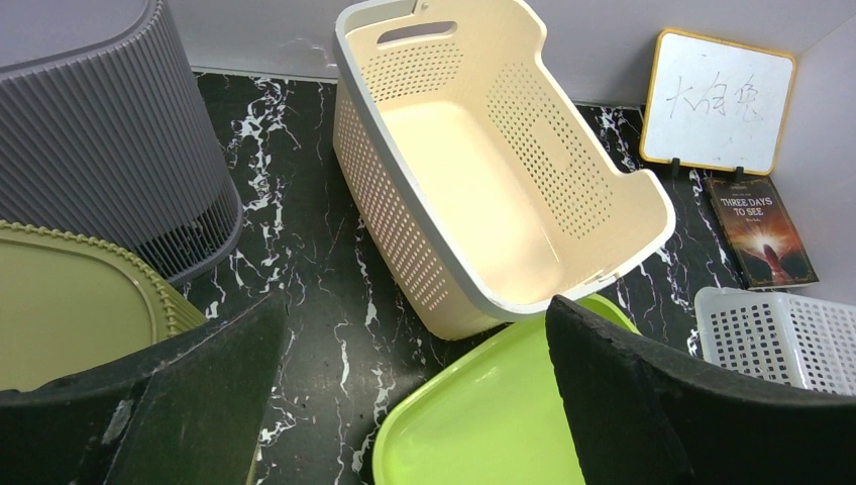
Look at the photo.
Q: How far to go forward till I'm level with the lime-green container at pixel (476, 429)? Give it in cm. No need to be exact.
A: 8 cm
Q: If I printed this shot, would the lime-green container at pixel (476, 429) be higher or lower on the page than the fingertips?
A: lower
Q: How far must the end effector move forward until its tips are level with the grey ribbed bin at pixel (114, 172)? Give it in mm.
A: 154 mm
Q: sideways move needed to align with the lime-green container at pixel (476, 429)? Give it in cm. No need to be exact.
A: right by 7 cm
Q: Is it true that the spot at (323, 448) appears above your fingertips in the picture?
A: no
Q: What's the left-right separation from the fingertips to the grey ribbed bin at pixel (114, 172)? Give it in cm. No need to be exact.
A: left by 22 cm
